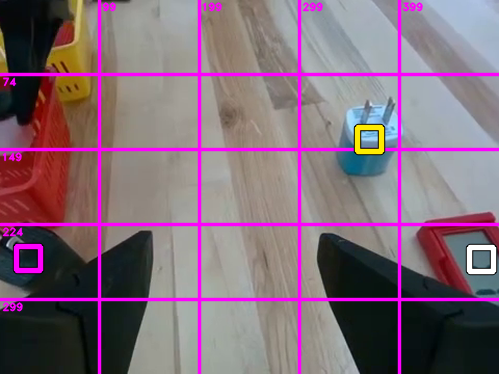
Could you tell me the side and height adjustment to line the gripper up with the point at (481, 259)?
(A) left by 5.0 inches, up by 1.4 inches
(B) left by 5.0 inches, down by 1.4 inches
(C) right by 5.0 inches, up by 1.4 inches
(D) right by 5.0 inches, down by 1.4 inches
(D)
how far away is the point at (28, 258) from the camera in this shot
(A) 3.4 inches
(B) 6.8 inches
(B)
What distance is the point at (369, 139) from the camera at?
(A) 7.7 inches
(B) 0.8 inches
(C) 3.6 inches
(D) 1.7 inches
(A)
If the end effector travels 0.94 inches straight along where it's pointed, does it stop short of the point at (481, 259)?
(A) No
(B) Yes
(B)
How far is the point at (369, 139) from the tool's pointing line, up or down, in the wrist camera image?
up by 0.6 inches
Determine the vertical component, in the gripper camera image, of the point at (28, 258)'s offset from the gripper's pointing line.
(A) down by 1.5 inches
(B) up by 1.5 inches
(A)
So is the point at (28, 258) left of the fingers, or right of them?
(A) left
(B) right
(A)
